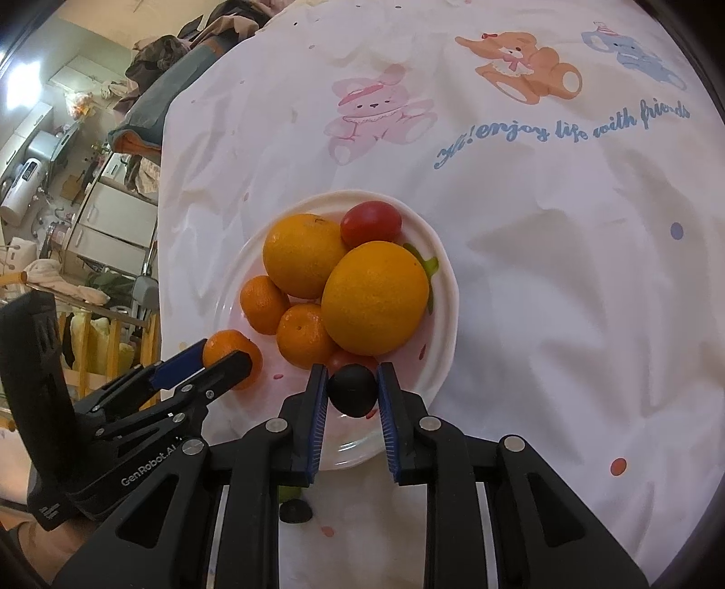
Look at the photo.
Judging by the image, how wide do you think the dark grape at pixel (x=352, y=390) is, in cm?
2.3

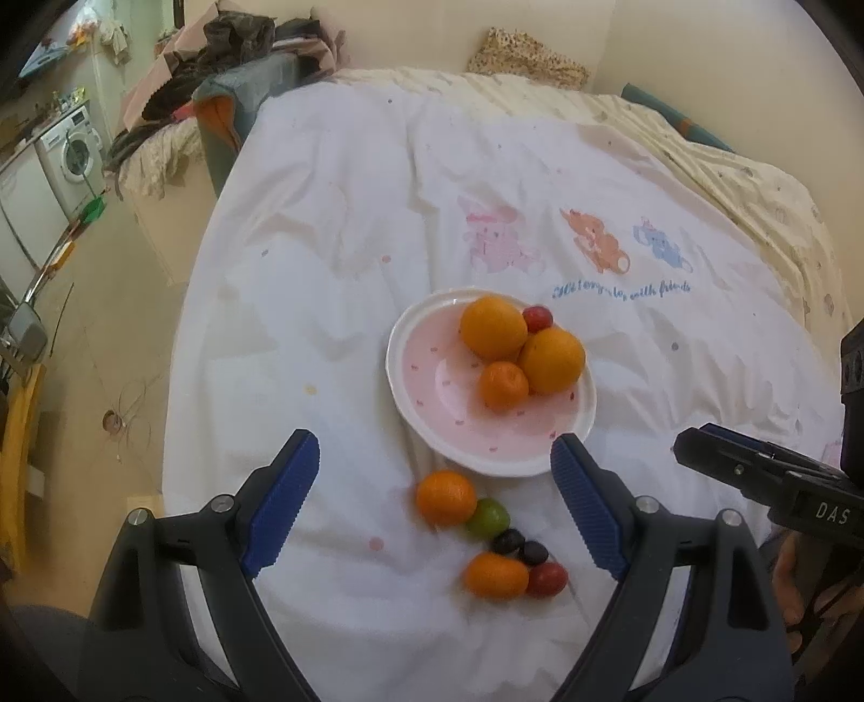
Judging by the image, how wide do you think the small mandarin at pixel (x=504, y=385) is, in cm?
4.4

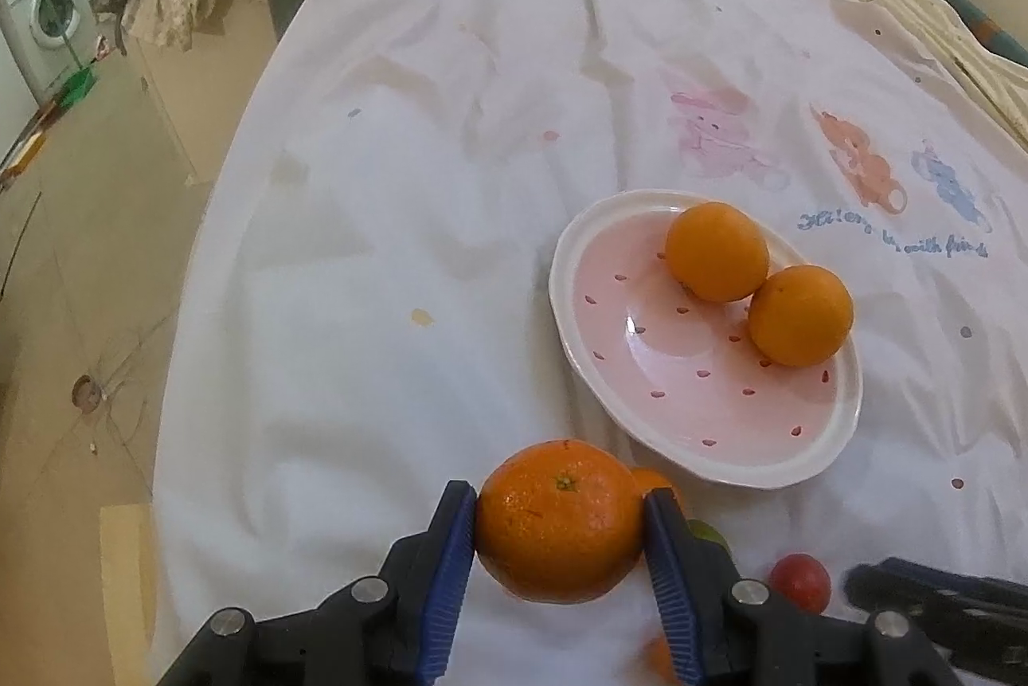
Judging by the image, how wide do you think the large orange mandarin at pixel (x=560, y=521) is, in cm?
4.1

